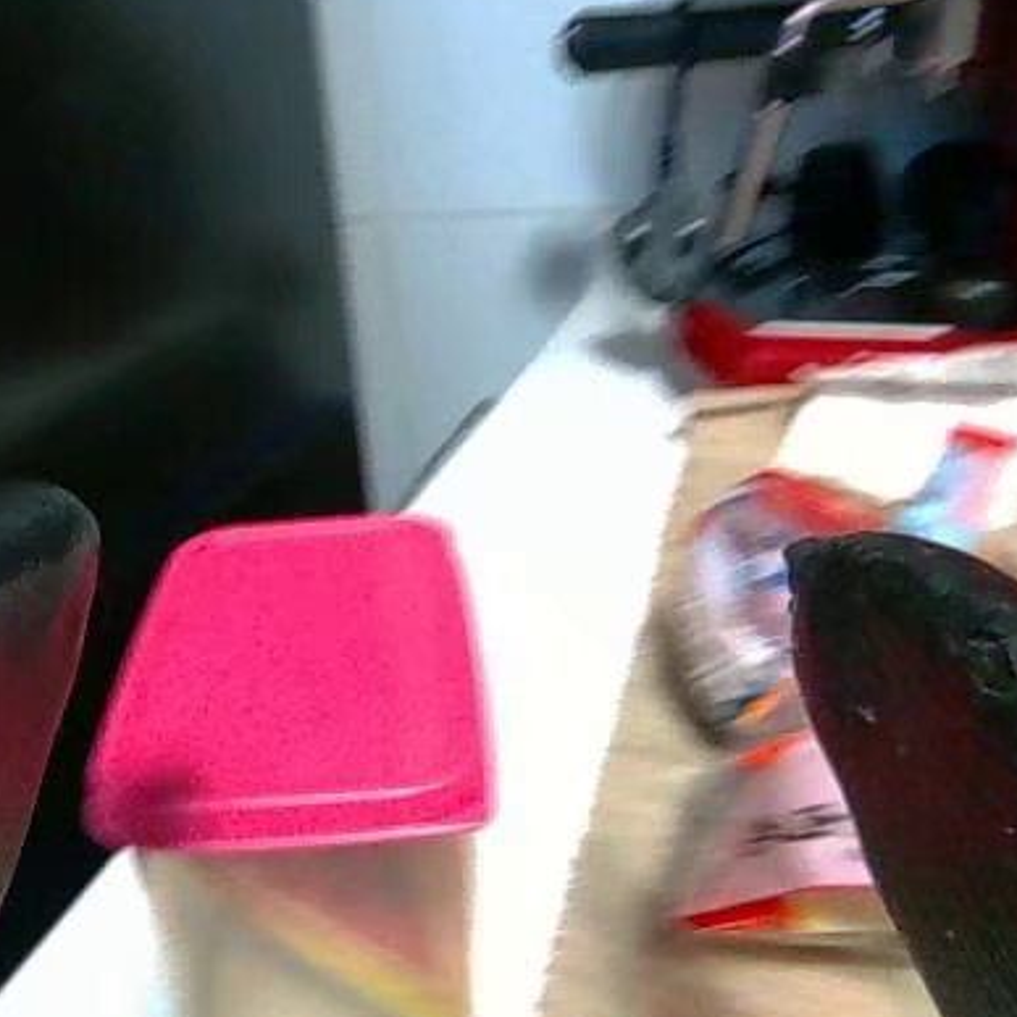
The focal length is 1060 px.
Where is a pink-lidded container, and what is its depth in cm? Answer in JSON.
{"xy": [290, 768], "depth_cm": 15.6}
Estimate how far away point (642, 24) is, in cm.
45.8
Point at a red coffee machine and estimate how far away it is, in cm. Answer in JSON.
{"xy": [792, 245], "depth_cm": 51.9}
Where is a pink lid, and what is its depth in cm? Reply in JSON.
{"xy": [295, 697], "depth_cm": 17.2}
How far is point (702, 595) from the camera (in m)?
0.229
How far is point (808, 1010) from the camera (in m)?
0.179
